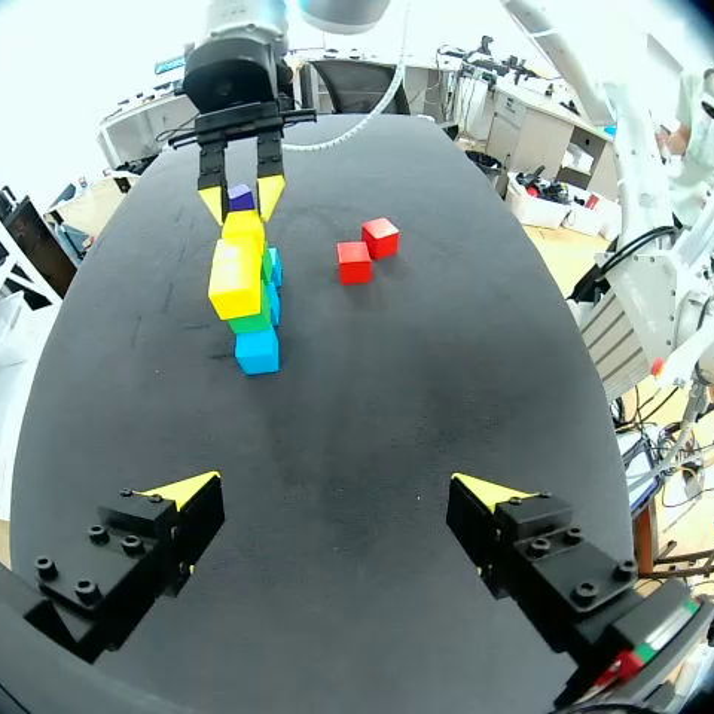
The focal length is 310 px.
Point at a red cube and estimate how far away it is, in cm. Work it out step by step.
Position in the image: (354, 253)
Edges: (352, 241), (357, 283)
Size in pixels = √((357 - 352)² + (283 - 241)²) = 42 px
True size ≈ 4.2 cm
Depth = focal length · true size / size in pixels = 310 · 4.2 / 42 = 31.0 cm
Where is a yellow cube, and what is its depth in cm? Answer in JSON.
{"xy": [232, 289], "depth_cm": 19.5}
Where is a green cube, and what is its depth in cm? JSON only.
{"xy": [252, 323], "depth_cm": 23.2}
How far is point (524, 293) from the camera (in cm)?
30.1
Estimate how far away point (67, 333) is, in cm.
30.0
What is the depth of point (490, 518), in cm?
7.0
